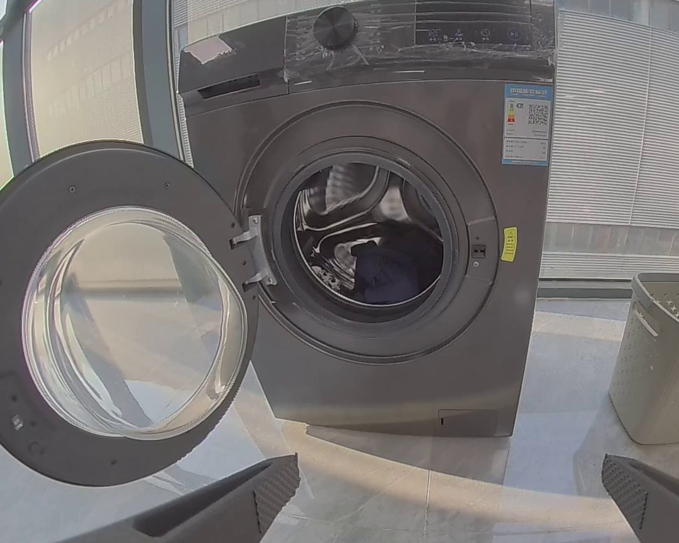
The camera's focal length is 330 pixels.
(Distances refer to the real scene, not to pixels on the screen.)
Measured point to point, the spot at pixel (309, 439) and the spot at pixel (616, 12) are 1.59 meters apart.
Measured point to point, the spot at pixel (361, 460) and the spot at pixel (267, 352) are 0.31 meters apart.
Measured point to point, the spot at pixel (273, 258) and the spot at pixel (410, 310) are 0.26 meters apart.
In this image, the depth of the spot at pixel (267, 352) is roughly 0.71 meters.
Looking through the camera, the spot at pixel (361, 460) is about 0.67 meters away.
The spot at pixel (309, 439) lies at roughly 0.75 meters from the camera.
Seen from the camera, the spot at pixel (273, 258) lies further off than the spot at pixel (247, 80) by about 0.12 meters.
The spot at pixel (616, 12) lies at roughly 0.65 meters from the camera.
